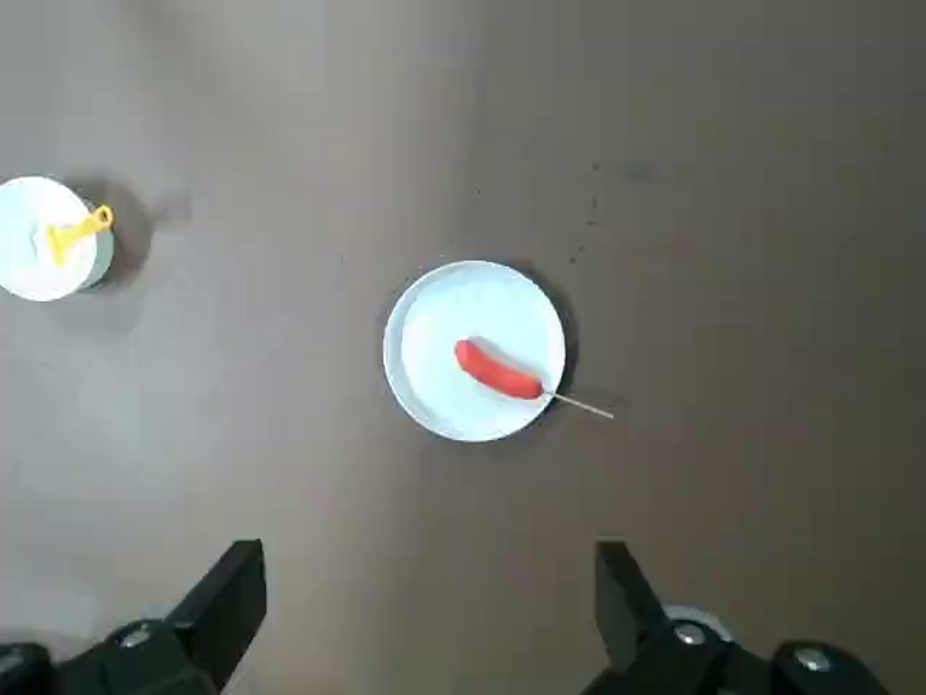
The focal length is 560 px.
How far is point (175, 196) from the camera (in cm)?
57.5
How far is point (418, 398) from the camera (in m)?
0.588
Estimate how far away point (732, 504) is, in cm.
59.6
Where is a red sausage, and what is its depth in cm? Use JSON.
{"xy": [518, 384], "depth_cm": 55.7}
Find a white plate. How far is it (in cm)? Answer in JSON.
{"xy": [483, 300], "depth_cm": 57.5}
